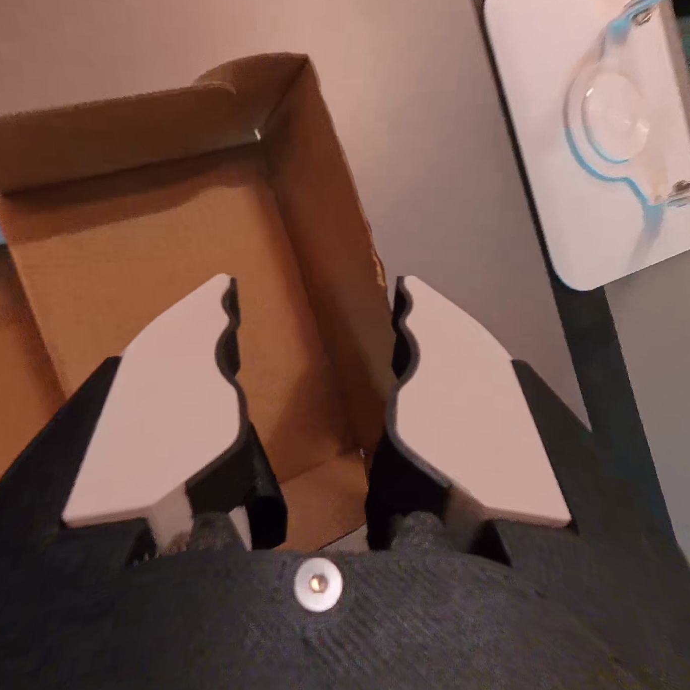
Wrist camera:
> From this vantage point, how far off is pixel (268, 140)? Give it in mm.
152 millimetres
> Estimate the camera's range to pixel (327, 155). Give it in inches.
5.0 inches
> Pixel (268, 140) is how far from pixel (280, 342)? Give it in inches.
3.2 inches
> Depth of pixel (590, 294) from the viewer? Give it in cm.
30.9 centimetres
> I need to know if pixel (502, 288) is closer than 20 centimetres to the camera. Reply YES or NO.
NO
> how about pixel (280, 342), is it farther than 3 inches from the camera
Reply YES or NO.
YES
